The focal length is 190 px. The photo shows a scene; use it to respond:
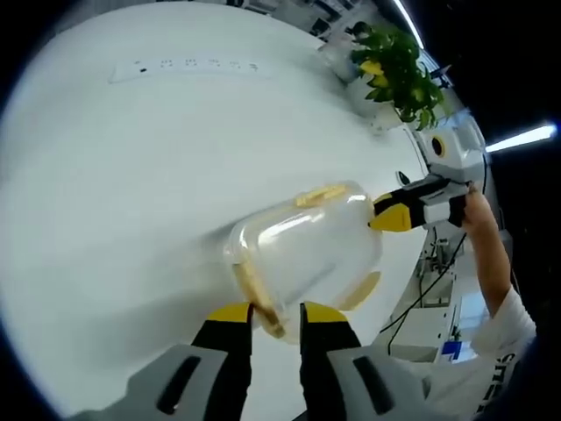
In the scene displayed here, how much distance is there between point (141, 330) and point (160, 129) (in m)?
0.21

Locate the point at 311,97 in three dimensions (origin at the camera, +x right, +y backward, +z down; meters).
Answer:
(0.075, -0.342, -0.264)

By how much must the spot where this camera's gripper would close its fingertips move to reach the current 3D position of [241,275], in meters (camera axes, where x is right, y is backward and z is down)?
(-0.021, 0.011, -0.013)

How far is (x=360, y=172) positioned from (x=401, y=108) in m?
0.30

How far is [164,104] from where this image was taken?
0.551 feet

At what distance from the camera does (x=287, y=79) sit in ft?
1.04

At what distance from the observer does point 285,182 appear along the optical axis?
239mm

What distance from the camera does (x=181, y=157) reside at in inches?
6.75

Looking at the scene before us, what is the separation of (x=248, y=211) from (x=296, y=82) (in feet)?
1.08

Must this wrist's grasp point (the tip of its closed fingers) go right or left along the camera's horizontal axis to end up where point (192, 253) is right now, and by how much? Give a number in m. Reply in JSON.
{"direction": "left", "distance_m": 0.078}

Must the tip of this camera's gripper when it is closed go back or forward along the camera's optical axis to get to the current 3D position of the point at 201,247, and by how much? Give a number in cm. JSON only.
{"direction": "forward", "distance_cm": 4.1}

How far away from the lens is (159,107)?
6.45 inches

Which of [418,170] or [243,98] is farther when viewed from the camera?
[418,170]

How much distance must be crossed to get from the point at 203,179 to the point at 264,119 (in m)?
0.14

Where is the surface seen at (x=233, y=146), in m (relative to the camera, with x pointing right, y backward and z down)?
(-0.054, -0.209, -0.086)

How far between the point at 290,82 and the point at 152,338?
0.47 metres

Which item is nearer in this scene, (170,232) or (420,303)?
(170,232)

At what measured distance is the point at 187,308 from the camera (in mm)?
142

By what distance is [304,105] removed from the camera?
1.037 ft

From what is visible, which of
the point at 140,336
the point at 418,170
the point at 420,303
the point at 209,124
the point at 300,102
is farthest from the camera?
the point at 420,303

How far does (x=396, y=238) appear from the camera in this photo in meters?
0.40

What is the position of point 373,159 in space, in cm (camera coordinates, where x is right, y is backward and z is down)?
(25.7, -42.9, -15.5)

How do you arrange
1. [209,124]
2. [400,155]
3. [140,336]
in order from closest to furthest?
[140,336], [209,124], [400,155]

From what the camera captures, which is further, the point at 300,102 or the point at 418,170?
the point at 418,170

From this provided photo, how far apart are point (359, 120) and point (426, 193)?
0.38 m

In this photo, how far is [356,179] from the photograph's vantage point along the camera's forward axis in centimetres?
34.4

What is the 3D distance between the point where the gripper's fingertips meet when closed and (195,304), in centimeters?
8.4
